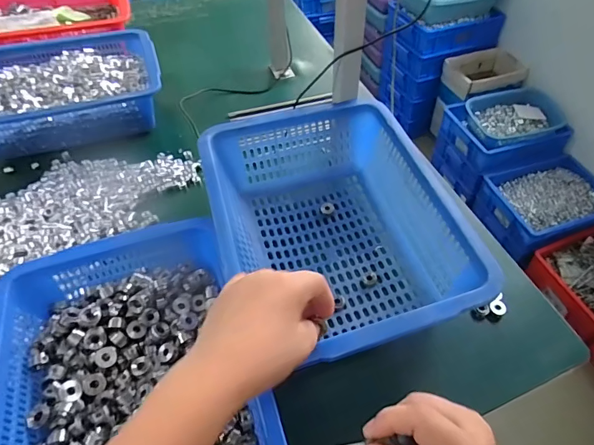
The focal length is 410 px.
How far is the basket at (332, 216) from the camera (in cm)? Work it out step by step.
Endpoints: (295, 108), (384, 343)
Real size ≈ 32.5 cm
Size in pixels = √((384 − 295)² + (343 − 108)²) = 251 px
Distance = focal length × real size / size in pixels = 410 × 32.5 / 251 = 53.1 cm
